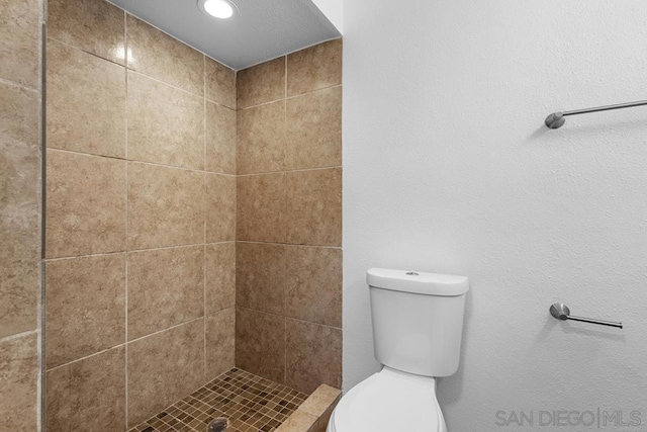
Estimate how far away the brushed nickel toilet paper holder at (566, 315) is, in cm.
104.3
